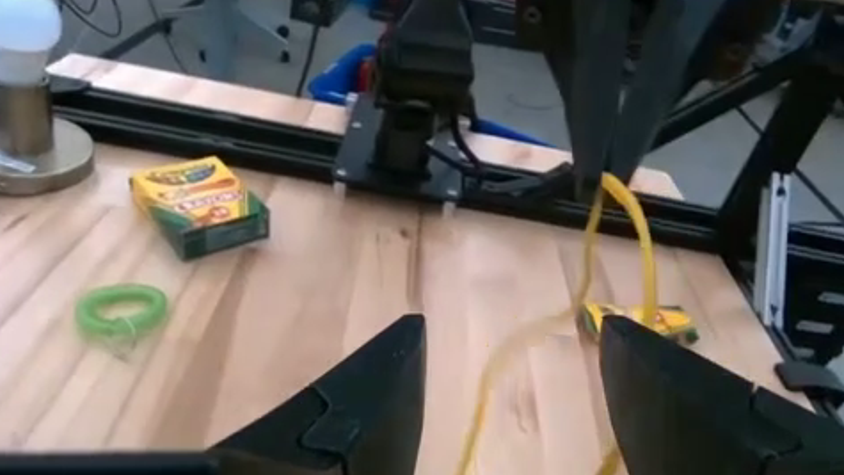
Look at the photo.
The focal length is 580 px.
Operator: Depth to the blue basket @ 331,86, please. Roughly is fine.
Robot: Roughly 195 centimeters.
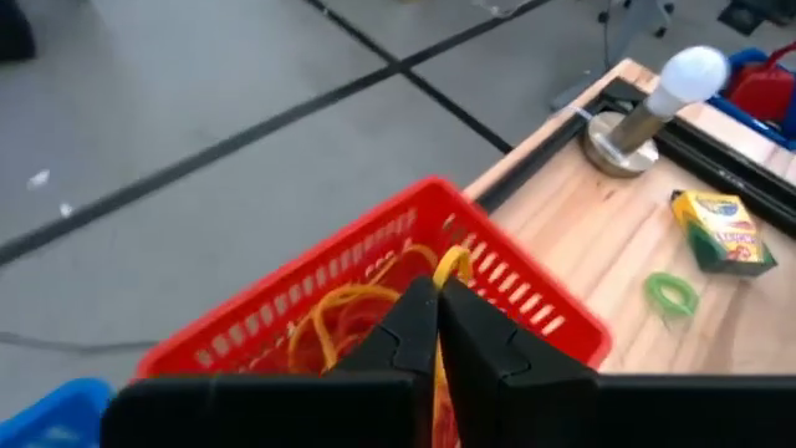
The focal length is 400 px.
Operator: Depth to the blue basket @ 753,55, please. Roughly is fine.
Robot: Roughly 170 centimeters.
